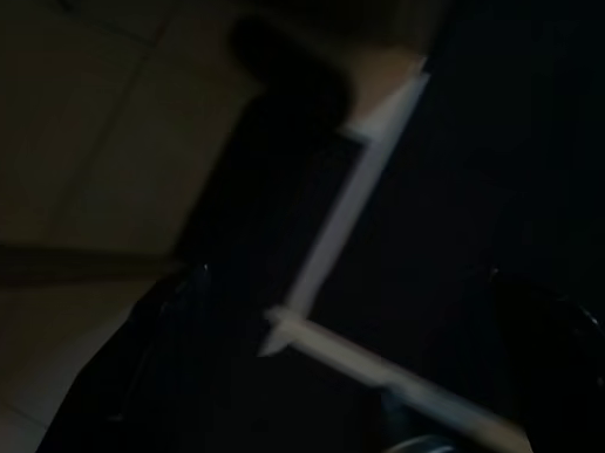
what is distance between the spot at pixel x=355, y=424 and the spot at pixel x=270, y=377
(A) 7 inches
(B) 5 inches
B

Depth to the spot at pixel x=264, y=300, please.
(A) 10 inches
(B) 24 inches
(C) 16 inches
B

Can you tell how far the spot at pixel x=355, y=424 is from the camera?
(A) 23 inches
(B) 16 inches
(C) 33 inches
A

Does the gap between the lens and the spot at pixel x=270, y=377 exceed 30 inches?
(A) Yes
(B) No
B

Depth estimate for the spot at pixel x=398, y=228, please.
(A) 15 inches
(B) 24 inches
B

